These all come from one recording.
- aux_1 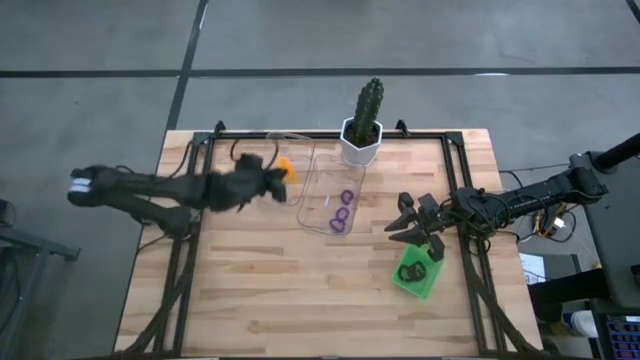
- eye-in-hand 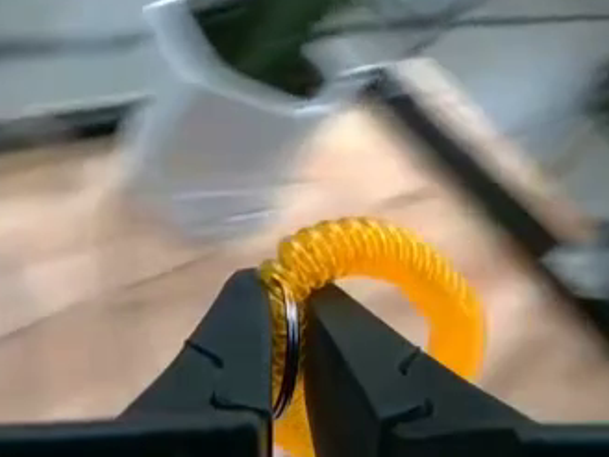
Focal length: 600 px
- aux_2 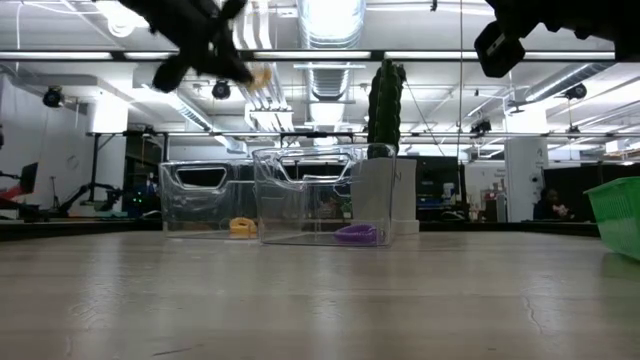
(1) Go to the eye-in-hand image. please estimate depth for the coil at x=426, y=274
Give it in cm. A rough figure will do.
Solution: Relative to the camera, the coil at x=426, y=274 sits at a depth of 11cm.
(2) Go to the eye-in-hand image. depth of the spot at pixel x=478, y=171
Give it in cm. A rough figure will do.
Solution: The spot at pixel x=478, y=171 sits 77cm from the camera.
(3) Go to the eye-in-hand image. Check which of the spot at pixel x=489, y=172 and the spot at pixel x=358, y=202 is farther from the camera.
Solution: Of the spot at pixel x=489, y=172 and the spot at pixel x=358, y=202, the more remote from the camera is the spot at pixel x=489, y=172.
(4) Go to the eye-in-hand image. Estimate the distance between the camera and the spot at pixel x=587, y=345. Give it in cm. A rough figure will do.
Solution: From the lens, the spot at pixel x=587, y=345 is about 65cm away.
